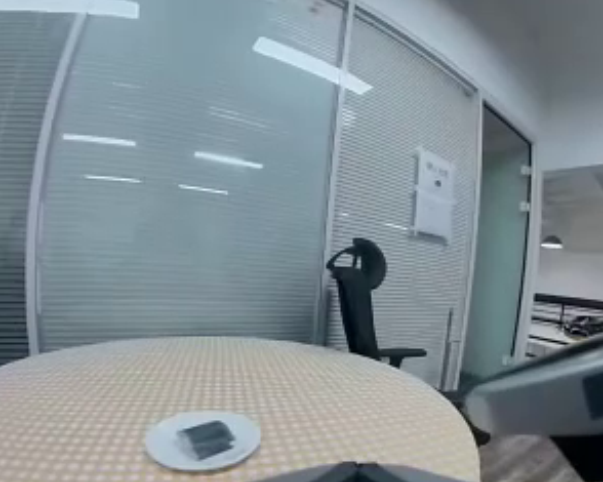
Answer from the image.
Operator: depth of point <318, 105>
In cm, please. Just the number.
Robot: 137.8
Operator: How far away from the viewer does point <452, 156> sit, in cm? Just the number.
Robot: 177.1
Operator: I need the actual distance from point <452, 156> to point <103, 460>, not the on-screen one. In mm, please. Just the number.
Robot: 2032
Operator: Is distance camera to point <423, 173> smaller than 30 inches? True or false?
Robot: false
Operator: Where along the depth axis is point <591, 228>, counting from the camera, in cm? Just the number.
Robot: 307.7
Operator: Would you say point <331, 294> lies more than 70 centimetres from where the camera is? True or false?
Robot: true
